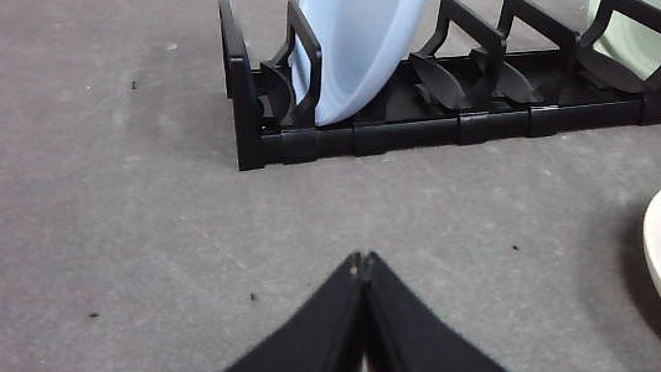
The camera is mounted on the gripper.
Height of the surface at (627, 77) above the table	25 mm.
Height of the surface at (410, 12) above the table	113 mm.
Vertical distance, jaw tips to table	118 mm.
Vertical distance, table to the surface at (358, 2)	80 mm.
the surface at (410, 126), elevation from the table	17 mm.
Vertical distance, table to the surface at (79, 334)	0 mm.
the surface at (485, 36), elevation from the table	70 mm.
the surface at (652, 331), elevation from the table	0 mm.
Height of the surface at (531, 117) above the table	17 mm.
